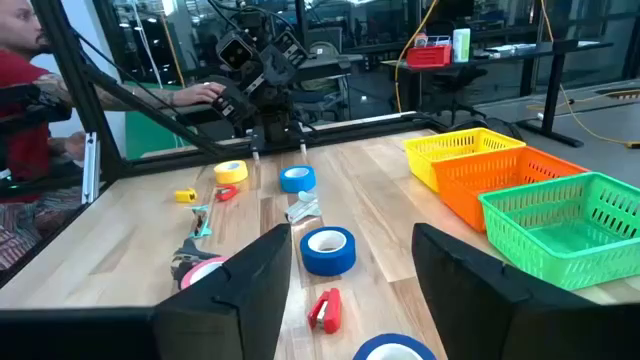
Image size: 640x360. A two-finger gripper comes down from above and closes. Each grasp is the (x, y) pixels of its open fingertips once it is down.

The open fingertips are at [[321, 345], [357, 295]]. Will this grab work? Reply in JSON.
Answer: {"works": false, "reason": "slips"}

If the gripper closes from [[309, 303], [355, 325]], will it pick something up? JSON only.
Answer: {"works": true}

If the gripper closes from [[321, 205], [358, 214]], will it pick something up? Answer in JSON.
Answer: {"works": false, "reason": "finger_hits_object"}

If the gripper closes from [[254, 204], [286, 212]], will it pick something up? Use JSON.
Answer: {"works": false, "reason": "misses"}

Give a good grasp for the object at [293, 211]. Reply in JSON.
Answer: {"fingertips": [[278, 211], [315, 219]]}

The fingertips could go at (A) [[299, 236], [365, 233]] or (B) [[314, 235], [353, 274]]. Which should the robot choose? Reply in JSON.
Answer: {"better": "B", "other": "slips"}

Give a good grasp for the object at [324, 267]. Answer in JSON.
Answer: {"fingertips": [[293, 258], [363, 249]]}

